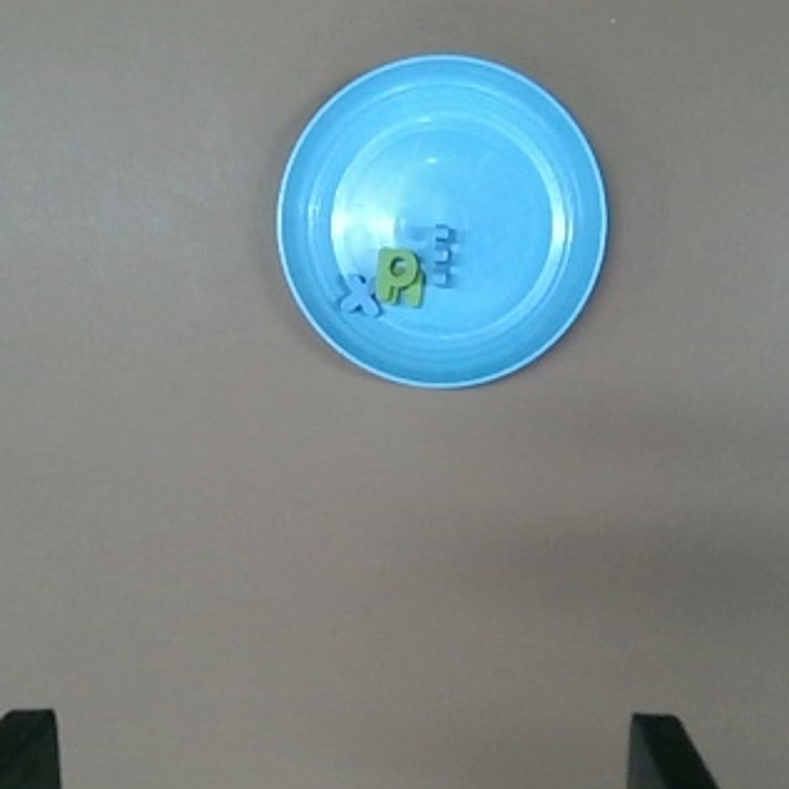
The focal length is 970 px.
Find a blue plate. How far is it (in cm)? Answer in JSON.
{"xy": [441, 195], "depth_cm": 59.9}
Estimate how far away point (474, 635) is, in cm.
63.6
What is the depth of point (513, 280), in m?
0.603
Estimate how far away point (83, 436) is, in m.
0.627
